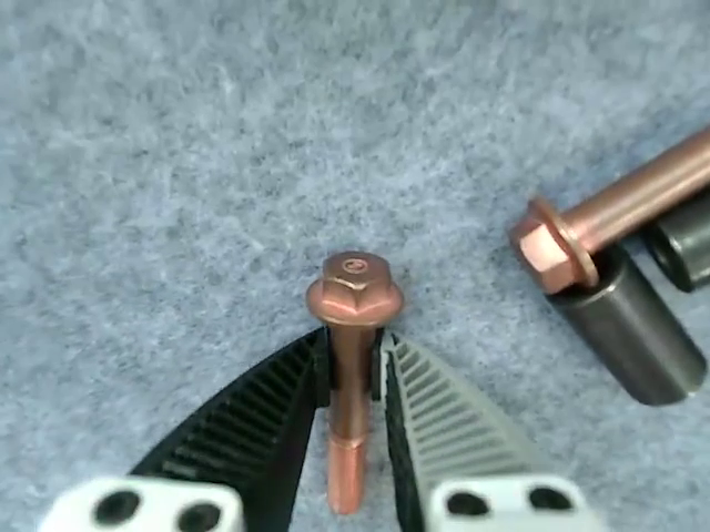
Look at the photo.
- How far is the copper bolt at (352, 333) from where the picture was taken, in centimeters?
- 11.0 cm
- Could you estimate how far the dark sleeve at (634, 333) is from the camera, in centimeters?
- 10.1 cm
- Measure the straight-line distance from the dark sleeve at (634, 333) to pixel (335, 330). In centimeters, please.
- 6.1 cm
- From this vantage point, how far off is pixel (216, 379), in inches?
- 5.1 in
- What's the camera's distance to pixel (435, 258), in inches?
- 4.5 in
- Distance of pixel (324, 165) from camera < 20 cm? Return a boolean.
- True
